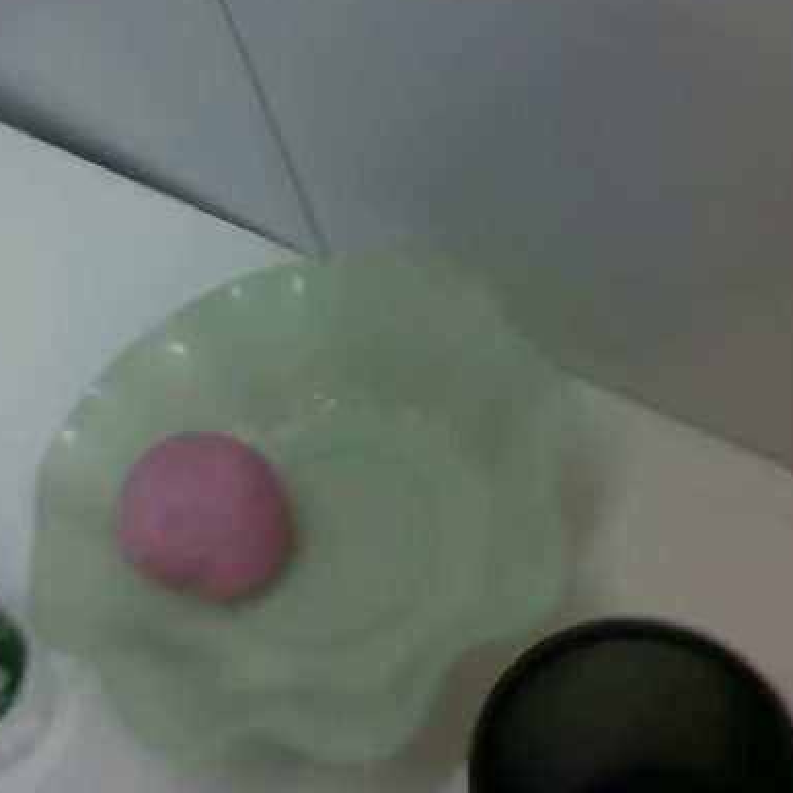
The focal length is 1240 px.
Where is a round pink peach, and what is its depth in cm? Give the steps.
Location: (204, 516)
Endpoints: (127, 487), (290, 542)
Apparent size = sqrt((290 - 127)**2 + (542 - 487)**2) = 172 px
Physical size ~ 6.8 cm
Depth = focal length * physical size / apparent size = 1240 * 6.8 / 172 = 49.0 cm
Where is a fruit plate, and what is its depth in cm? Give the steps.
Location: (409, 418)
Endpoints: (38, 507), (560, 513)
Apparent size = sqrt((560 - 38)**2 + (513 - 507)**2) = 522 px
Physical size ~ 20.2 cm
Depth = focal length * physical size / apparent size = 1240 * 20.2 / 522 = 48.0 cm
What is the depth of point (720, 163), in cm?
36.7
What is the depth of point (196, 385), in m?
0.541
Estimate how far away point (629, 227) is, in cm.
42.1
